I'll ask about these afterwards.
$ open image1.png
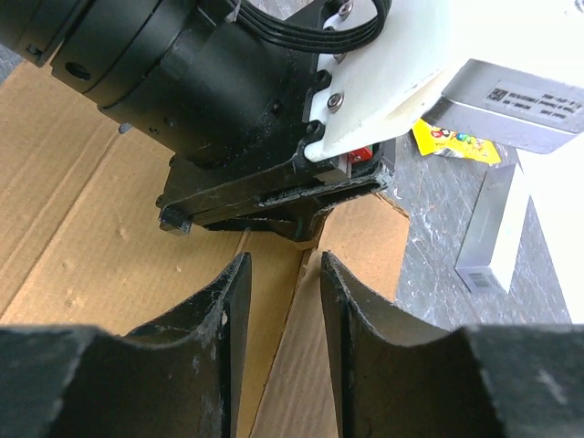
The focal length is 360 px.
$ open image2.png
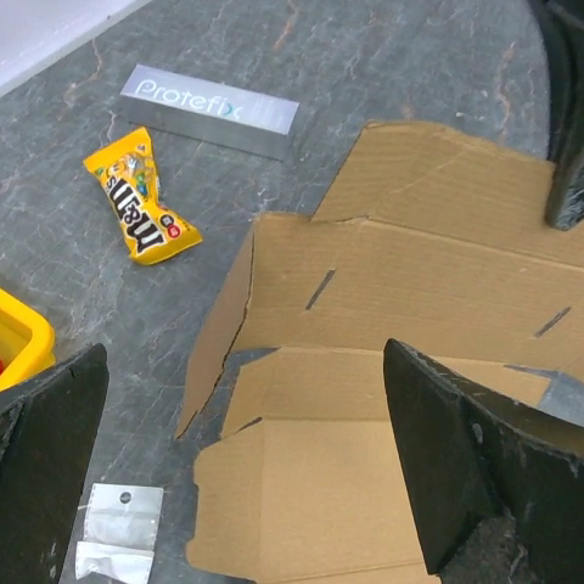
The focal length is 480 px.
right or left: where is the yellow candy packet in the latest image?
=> left
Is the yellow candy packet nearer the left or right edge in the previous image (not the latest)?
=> right
